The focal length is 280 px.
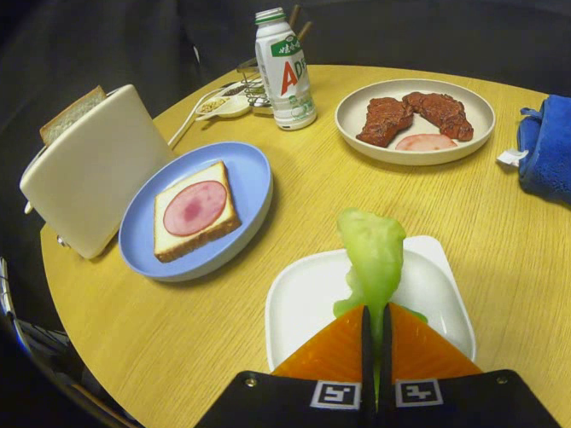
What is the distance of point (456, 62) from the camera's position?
41.7 cm

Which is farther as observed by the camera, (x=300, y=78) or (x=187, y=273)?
(x=300, y=78)

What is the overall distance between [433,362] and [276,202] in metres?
0.242

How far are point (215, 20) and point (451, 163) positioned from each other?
89.4cm

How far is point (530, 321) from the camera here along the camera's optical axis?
128mm

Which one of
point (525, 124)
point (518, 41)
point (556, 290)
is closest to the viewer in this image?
point (556, 290)

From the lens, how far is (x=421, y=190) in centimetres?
24.4

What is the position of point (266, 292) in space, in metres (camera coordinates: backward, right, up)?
(-0.230, -0.019, -0.075)

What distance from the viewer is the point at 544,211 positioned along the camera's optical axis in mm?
174

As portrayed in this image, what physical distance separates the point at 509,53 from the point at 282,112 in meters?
0.467

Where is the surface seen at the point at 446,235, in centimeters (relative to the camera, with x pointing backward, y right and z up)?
(-20.3, 13.2, -2.3)

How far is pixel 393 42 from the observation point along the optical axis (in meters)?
0.465

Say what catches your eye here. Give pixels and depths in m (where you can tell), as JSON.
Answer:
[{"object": "leafy greens", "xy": [371, 263]}, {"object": "beige plate", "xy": [475, 113], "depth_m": 0.272}, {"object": "blue plate", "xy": [247, 199], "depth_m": 0.296}, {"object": "white bottle", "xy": [284, 72], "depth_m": 0.315}]

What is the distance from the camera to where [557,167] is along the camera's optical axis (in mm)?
156

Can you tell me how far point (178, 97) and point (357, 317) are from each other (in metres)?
1.138

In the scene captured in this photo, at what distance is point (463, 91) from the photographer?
29.6cm

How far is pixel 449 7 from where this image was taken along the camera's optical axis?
0.325 metres
